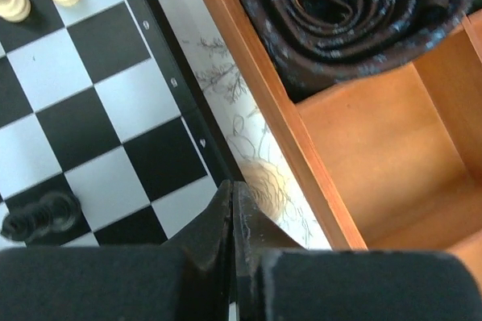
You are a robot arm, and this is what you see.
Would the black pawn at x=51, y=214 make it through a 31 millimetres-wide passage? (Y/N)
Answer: Y.
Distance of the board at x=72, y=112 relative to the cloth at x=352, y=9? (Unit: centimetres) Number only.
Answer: 14.3
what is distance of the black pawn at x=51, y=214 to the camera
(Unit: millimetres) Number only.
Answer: 149
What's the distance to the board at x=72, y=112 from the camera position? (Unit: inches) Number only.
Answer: 6.8
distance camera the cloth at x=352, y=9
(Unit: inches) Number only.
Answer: 6.4
